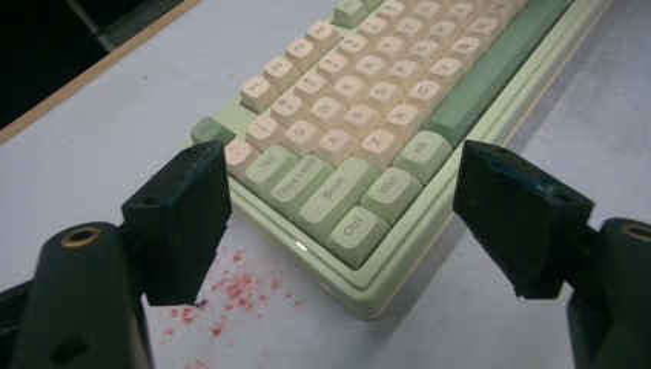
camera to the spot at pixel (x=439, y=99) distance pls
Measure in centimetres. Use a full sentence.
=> The estimated depth of the spot at pixel (x=439, y=99) from the camera is 16.1cm.
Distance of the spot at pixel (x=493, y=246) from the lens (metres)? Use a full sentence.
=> In this image, the depth of the spot at pixel (x=493, y=246) is roughly 0.093m.
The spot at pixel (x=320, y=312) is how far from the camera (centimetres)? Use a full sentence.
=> The range from the camera to the spot at pixel (x=320, y=312) is 14.5cm.
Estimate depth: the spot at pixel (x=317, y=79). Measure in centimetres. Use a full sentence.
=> In this image, the depth of the spot at pixel (x=317, y=79) is roughly 18.5cm.
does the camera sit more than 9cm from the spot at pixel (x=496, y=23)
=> yes
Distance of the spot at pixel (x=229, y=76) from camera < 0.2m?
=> no
